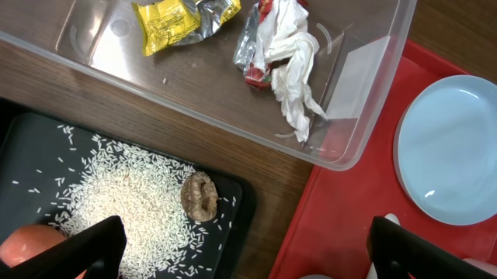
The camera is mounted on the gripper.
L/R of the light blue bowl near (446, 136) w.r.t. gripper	right
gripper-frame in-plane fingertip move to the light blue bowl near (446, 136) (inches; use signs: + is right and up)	(10.1, -2.6)
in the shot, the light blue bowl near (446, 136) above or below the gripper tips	above
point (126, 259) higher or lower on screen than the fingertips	lower
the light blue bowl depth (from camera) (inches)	12.8
